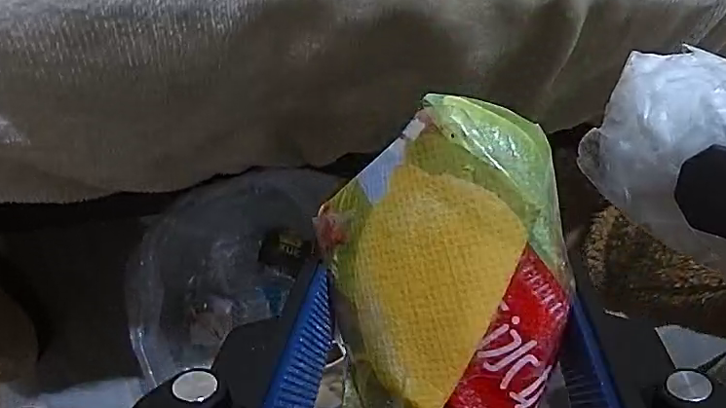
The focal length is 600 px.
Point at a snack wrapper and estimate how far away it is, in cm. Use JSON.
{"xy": [440, 243], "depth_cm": 9.9}
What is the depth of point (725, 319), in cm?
37.3
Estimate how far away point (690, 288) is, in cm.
38.8
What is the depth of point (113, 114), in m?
0.178
